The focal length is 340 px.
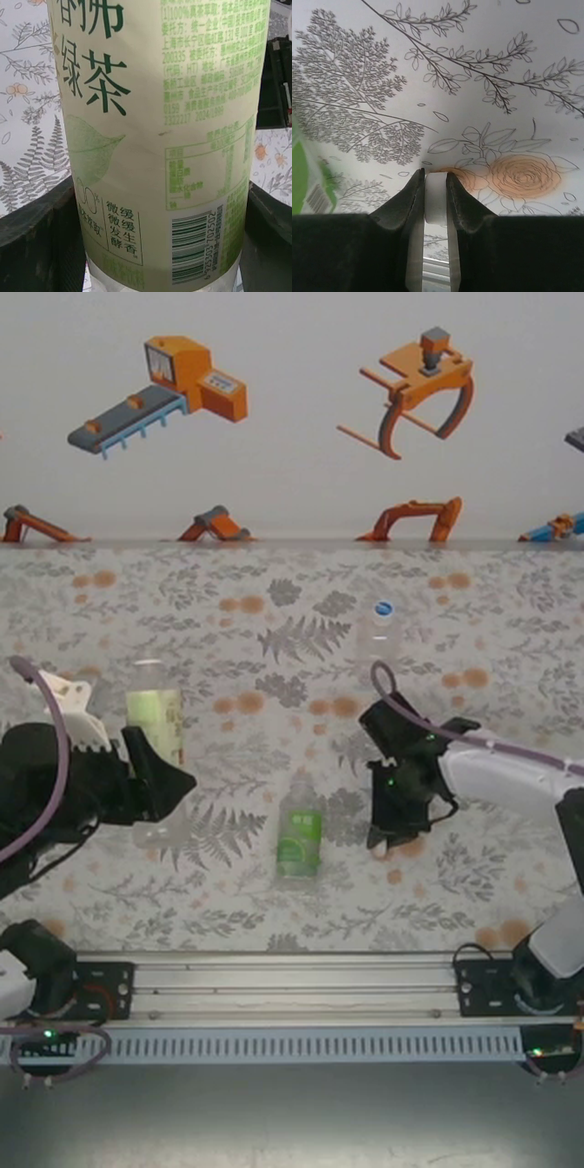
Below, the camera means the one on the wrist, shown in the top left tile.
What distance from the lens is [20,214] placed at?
0.324 feet

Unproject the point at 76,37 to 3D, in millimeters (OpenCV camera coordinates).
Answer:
(-14, -22, 69)

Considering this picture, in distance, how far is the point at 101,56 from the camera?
0.067 m

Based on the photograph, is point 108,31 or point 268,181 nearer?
point 108,31

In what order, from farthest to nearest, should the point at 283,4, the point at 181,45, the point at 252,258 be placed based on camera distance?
the point at 283,4 → the point at 252,258 → the point at 181,45

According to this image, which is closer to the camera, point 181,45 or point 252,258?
point 181,45

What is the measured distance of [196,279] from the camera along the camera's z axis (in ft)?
0.323

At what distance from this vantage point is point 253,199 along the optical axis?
10.7 cm

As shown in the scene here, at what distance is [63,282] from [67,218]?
19mm

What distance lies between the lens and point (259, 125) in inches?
15.49

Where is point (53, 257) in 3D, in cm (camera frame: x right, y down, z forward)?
(-2.6, 3.2, 9.9)

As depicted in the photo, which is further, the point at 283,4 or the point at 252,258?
the point at 283,4

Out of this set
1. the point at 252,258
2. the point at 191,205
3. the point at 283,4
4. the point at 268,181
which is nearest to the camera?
the point at 191,205

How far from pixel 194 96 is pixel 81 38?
0.084 feet

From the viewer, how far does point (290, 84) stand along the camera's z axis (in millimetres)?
351

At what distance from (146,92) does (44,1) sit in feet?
1.088

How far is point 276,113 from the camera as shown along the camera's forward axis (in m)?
0.372

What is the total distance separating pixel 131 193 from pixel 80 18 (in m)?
0.041

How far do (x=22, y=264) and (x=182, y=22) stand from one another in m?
0.063

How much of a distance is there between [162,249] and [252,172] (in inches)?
15.28

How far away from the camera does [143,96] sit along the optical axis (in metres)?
0.068

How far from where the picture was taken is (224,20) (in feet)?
0.211

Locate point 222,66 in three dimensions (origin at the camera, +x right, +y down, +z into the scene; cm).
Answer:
(1.6, -1.6, 6.9)
